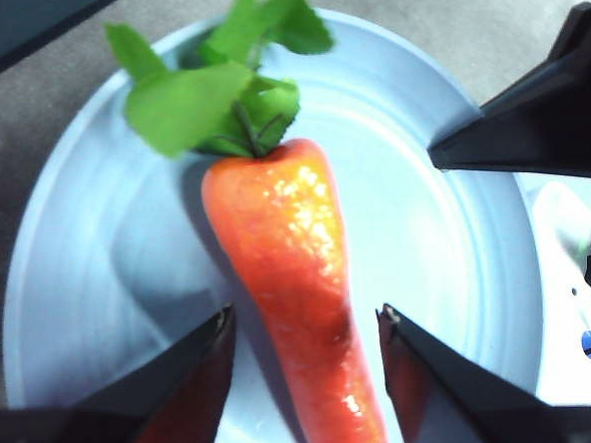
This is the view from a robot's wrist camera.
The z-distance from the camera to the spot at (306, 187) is 15 cm.
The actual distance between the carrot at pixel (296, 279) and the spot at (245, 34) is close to 8 cm.
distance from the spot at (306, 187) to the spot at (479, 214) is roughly 12 cm
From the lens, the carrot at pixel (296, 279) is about 15 cm away.
